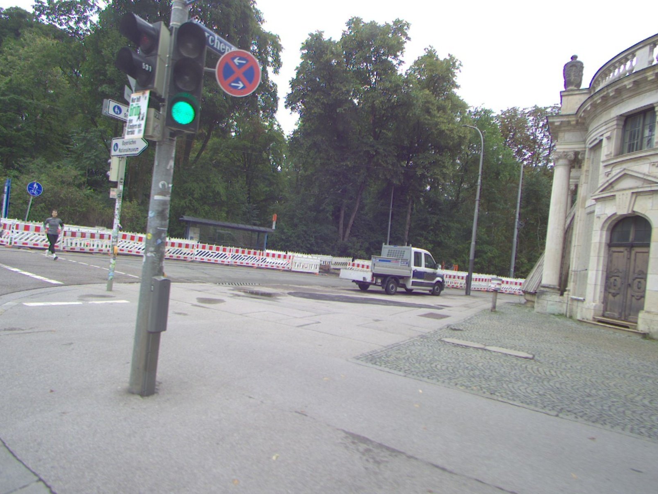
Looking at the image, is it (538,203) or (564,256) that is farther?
(538,203)

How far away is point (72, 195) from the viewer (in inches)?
1082

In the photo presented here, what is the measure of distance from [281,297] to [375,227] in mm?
28360

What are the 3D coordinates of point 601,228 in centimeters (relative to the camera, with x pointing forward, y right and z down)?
(1278, 858, -56)

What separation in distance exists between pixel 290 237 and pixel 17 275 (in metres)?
24.9

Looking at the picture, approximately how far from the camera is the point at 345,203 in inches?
1497

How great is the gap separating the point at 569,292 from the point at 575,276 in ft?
2.52

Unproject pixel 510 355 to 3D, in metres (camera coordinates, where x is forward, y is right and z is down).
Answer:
(7.27, 3.27, 1.89)

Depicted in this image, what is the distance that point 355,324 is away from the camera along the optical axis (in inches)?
342

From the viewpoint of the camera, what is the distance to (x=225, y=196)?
31.9 metres

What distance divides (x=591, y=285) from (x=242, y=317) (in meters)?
11.2

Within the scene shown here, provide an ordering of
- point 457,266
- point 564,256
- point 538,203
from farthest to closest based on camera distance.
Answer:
1. point 538,203
2. point 457,266
3. point 564,256

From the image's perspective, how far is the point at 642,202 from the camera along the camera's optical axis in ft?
37.7

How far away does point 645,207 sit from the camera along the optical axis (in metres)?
11.4

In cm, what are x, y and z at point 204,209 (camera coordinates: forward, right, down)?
(3186, -975, -281)

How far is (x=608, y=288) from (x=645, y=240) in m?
1.71

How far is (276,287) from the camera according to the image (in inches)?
633

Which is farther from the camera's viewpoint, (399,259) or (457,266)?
(457,266)

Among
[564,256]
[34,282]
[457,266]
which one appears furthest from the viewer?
[457,266]

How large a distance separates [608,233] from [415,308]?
6.36m

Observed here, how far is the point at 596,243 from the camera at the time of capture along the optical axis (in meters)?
12.9

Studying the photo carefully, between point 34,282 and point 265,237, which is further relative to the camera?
point 265,237

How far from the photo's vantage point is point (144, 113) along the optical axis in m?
3.49
